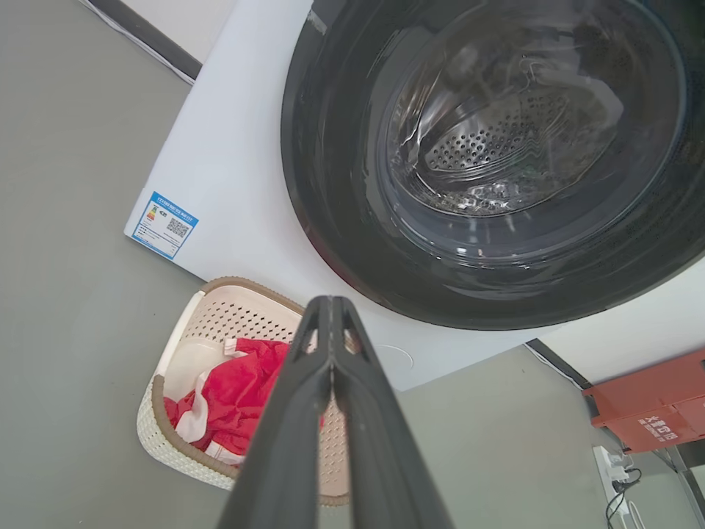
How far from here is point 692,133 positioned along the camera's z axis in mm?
335

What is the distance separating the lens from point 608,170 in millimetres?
409

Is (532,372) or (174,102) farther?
(532,372)

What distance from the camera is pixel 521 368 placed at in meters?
1.237

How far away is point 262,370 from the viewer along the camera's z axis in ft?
1.717

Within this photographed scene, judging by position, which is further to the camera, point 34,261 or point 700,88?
point 34,261

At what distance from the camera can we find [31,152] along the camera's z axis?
517 mm

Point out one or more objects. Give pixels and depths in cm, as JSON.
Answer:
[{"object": "orange-red box", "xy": [675, 400], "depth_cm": 121.6}]

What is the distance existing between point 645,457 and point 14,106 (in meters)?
2.273

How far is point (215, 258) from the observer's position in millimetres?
531

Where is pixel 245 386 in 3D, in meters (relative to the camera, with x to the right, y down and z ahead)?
(-0.148, 0.169, 0.488)

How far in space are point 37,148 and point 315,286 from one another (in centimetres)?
49.8

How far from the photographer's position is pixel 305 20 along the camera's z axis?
0.946 ft

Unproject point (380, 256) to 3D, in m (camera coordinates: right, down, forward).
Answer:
(0.034, -0.010, 0.459)

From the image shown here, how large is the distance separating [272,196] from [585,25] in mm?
358

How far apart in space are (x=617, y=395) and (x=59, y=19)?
202.7 centimetres

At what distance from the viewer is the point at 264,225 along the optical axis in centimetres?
47.7

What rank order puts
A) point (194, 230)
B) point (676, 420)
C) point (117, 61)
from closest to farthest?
point (194, 230) < point (117, 61) < point (676, 420)
